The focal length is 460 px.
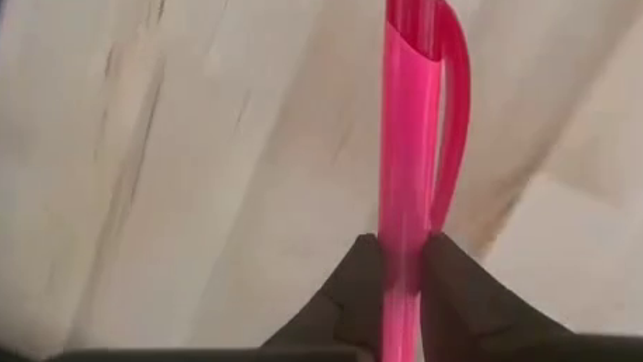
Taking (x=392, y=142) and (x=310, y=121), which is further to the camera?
(x=310, y=121)

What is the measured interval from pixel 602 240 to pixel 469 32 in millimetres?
91

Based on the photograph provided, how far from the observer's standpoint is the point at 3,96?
0.17m

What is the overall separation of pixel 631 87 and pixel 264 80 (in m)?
0.13

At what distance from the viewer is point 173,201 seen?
0.576ft

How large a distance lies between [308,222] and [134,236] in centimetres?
6.9

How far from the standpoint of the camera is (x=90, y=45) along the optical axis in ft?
0.54

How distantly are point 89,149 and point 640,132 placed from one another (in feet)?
0.65

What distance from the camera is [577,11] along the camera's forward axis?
142mm

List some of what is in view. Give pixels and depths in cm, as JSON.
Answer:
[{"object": "pink marker", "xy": [407, 131], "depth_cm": 8.9}]

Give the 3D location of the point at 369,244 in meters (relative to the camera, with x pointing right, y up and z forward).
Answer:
(0.011, -0.014, 0.097)

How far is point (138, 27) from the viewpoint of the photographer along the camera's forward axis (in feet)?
0.53

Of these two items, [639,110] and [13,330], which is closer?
[639,110]

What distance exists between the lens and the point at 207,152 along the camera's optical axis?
0.555ft

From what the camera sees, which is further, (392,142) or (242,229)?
(242,229)

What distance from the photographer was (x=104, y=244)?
0.603 ft

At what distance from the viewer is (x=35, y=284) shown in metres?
0.19

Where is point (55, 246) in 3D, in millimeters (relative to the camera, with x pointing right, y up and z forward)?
(-105, -26, 187)
